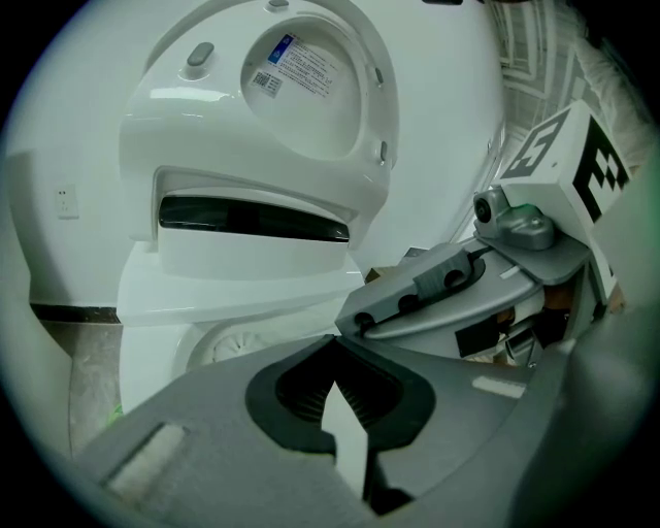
The distance from the camera to pixel (x=343, y=388) is 9.1 centimetres.
The camera's distance to the white toilet at pixel (x=258, y=166) comes out to 14.8 centimetres.
The distance between the lens and pixel (x=337, y=163) is 19.7 centimetres.
Seen from the camera, of pixel (x=257, y=320) and pixel (x=209, y=205) the further one is pixel (x=257, y=320).
